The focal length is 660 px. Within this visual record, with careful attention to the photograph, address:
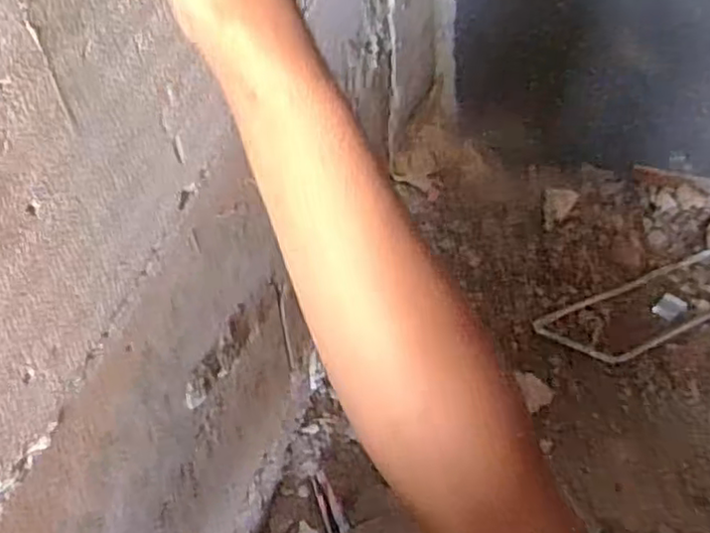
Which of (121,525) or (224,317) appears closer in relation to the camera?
(121,525)

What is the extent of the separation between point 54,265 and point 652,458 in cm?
90.8

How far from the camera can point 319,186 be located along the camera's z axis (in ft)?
0.84

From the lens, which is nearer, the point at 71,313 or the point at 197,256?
the point at 71,313

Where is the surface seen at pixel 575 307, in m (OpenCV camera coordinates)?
(0.367, 0.072, 1.113)

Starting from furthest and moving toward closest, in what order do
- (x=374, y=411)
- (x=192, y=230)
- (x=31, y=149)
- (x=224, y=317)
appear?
(x=224, y=317)
(x=192, y=230)
(x=31, y=149)
(x=374, y=411)

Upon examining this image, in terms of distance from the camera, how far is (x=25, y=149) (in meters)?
0.32

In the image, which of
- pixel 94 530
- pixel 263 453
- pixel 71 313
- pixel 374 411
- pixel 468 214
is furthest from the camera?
pixel 468 214

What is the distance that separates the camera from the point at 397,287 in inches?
10.70

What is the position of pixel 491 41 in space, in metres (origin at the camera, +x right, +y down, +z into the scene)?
(0.249, -0.407, 1.286)

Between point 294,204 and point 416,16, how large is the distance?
0.96 m

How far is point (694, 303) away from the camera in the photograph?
3.695 feet

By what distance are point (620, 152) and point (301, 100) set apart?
1131mm

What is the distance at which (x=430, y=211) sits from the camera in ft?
4.19

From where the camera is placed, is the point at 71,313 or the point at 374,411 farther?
the point at 71,313

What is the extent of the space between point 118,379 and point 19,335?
0.358ft

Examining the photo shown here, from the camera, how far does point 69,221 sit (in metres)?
0.36

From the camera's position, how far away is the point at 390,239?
0.883 feet

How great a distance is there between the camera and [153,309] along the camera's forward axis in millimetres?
464

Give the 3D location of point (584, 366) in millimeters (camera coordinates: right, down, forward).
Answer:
(370, 165, 1066)

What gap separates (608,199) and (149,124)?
3.292ft

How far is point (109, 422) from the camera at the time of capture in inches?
17.00

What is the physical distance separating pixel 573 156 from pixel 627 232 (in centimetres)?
16.9
